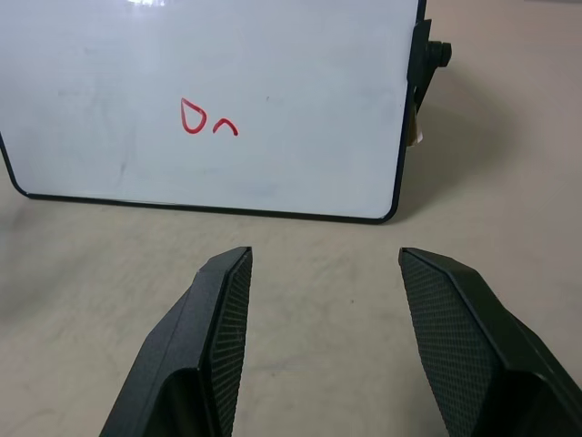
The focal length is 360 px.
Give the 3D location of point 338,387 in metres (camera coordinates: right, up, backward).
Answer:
(0.024, -0.077, -0.161)

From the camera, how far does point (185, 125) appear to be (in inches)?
9.22

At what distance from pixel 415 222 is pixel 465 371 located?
0.564 ft

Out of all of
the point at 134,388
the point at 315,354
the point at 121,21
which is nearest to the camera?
the point at 134,388

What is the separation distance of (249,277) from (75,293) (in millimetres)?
165

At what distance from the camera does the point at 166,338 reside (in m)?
0.063

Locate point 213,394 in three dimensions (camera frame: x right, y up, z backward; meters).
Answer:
(-0.013, -0.030, -0.061)

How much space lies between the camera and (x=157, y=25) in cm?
21.1

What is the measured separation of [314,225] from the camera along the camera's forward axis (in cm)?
23.6

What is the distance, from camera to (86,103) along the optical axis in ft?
0.782

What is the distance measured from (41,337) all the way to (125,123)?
0.139 meters

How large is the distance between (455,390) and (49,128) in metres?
0.287

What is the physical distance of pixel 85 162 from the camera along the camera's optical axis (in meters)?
0.258

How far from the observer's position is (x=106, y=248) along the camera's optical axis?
235 mm

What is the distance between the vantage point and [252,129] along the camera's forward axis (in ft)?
0.750

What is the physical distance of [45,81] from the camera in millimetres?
236

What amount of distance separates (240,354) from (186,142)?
188 millimetres

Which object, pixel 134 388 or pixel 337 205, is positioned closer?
pixel 134 388

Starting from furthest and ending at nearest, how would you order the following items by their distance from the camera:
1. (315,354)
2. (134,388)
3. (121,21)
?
1. (121,21)
2. (315,354)
3. (134,388)

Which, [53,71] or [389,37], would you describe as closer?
[389,37]

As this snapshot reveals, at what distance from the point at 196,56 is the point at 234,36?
0.026 metres

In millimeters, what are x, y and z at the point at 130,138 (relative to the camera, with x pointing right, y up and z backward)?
(-107, 54, -245)
